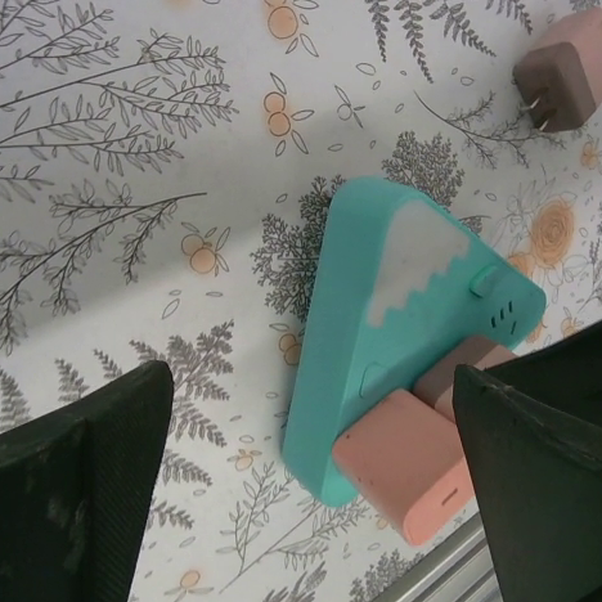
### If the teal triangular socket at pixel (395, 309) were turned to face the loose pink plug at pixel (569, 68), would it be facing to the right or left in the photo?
Right.

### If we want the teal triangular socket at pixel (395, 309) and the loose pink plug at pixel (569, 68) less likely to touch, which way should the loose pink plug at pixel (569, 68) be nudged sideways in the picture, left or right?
Right.

